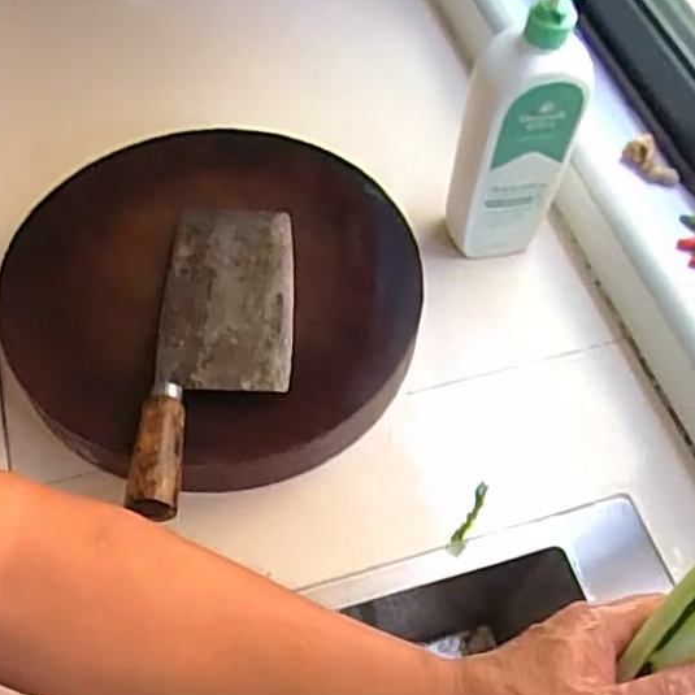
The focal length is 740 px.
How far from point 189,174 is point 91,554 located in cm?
48.3

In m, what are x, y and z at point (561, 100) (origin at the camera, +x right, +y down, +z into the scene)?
(0.167, -0.189, 0.605)

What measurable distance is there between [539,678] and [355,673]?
8.6cm

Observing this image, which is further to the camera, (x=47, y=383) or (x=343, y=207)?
(x=343, y=207)

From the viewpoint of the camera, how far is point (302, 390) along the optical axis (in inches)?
23.04

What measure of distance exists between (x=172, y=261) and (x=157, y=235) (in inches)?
2.11

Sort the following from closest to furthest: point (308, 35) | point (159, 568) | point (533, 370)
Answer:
point (159, 568)
point (533, 370)
point (308, 35)

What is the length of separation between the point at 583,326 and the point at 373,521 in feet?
0.928

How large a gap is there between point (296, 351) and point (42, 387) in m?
0.204

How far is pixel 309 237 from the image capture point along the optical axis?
0.697 metres

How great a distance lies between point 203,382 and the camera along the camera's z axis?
22.85 inches

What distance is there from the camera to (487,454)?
63.1 centimetres

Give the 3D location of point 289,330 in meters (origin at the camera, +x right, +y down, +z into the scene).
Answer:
(-0.049, -0.012, 0.622)

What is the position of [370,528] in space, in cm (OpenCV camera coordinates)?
(1.9, 14.9, 59.1)

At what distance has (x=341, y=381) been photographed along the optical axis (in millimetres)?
591

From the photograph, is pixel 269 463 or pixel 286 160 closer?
pixel 269 463

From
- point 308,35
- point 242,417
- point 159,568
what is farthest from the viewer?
point 308,35

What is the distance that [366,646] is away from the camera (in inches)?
13.32

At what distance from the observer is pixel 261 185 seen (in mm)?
727

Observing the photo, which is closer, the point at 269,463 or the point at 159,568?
the point at 159,568

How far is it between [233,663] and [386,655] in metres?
0.073

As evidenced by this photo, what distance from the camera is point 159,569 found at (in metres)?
0.326

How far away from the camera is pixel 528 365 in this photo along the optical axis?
26.99 inches
